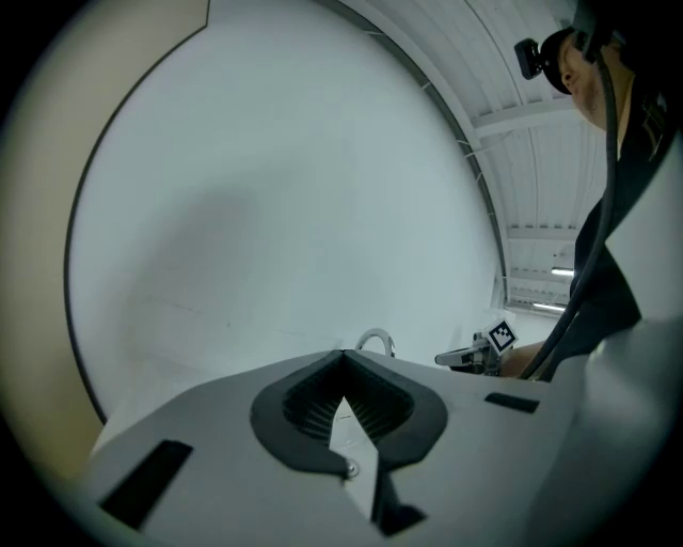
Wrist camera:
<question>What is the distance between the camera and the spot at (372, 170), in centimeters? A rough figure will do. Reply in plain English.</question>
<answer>The range from the camera to the spot at (372, 170) is 53 cm.</answer>
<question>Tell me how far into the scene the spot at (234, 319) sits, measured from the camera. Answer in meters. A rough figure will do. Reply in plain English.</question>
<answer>Along the camera's viewing axis, the spot at (234, 319) is 0.33 m out.</answer>
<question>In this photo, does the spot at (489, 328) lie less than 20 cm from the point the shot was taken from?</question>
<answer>No</answer>
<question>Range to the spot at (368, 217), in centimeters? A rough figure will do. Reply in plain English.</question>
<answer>The spot at (368, 217) sits 53 cm from the camera.</answer>
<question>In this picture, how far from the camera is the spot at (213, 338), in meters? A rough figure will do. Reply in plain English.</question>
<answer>The distance between the lens and the spot at (213, 338) is 0.31 m.</answer>
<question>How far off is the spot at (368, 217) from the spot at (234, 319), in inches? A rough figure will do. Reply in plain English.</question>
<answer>The straight-line distance between the spot at (234, 319) and the spot at (368, 217) is 20 in.</answer>
